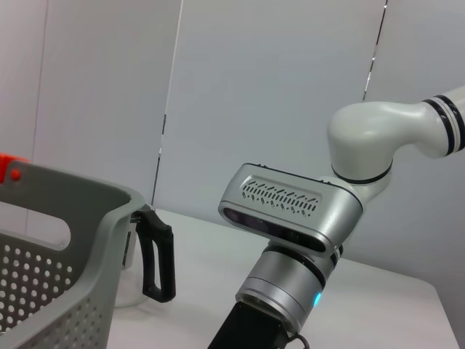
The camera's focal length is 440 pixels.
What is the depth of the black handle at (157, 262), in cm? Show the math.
Real size ≈ 11.3 cm
Opposite edges: (150, 208), (163, 302)
Size in pixels = √((163 - 150)² + (302 - 208)²) = 95 px
Depth = focal length · real size / size in pixels = 440 · 11.3 / 95 = 52.3 cm
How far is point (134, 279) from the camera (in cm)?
61.3
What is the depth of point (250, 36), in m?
0.870
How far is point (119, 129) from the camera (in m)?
0.777
